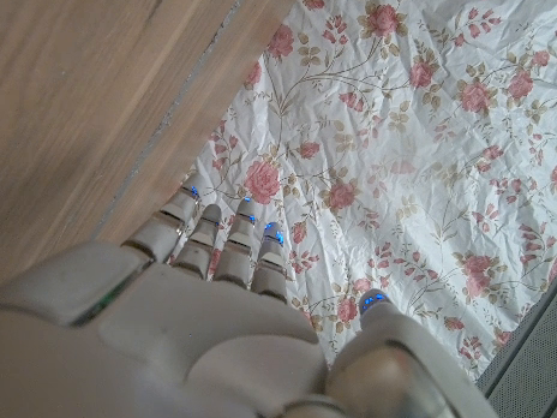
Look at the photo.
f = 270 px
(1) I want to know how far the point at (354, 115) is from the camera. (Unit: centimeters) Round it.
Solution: 59 cm
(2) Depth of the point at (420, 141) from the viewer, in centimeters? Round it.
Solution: 61 cm
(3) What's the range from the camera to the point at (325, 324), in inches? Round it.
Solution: 24 in
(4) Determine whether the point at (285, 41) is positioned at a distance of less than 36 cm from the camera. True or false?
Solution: false
